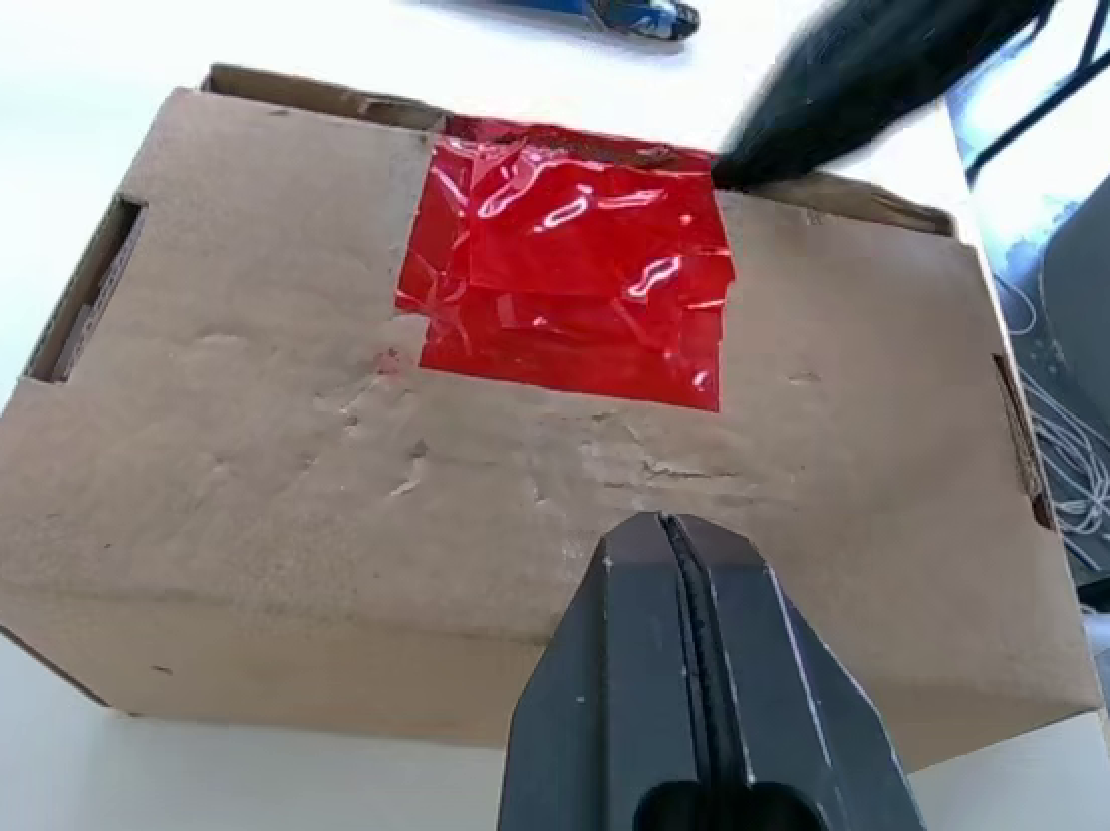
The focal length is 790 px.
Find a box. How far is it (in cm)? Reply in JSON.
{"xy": [245, 516], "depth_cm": 10.2}
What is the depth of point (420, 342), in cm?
12.0
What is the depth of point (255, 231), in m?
0.123
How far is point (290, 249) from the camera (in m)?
0.123
